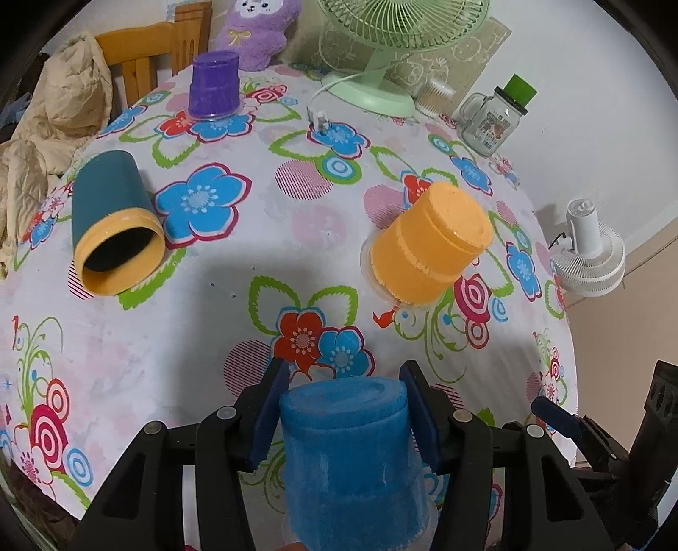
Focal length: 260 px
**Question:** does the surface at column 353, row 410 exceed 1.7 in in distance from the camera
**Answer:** yes

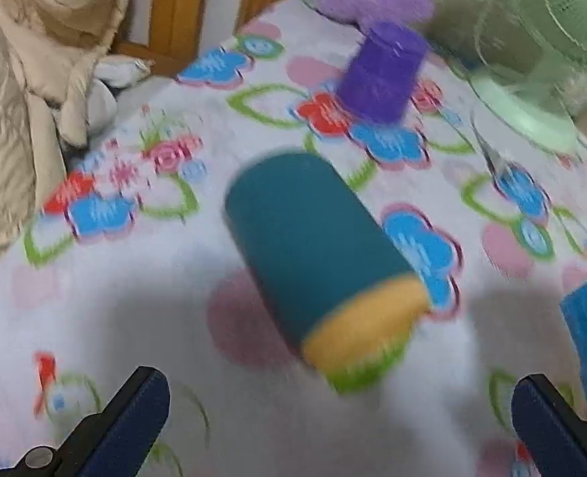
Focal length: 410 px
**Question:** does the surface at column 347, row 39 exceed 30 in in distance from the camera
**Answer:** no

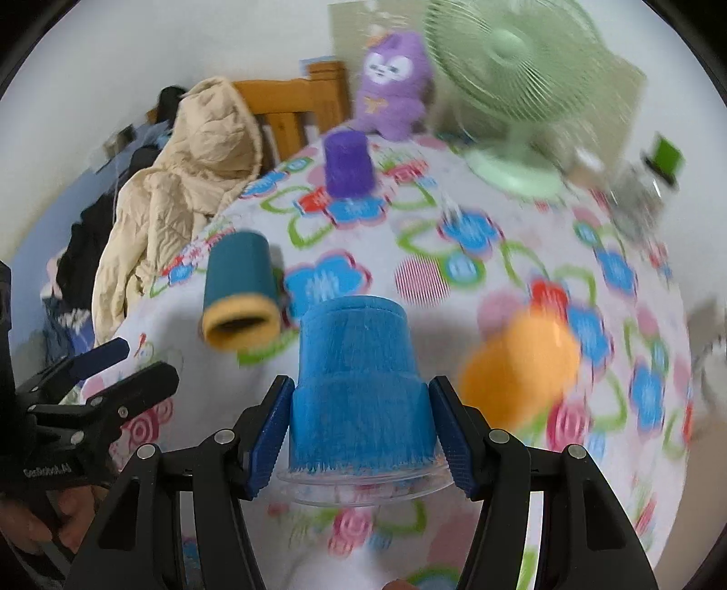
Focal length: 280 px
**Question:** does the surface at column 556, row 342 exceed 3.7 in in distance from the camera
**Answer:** yes

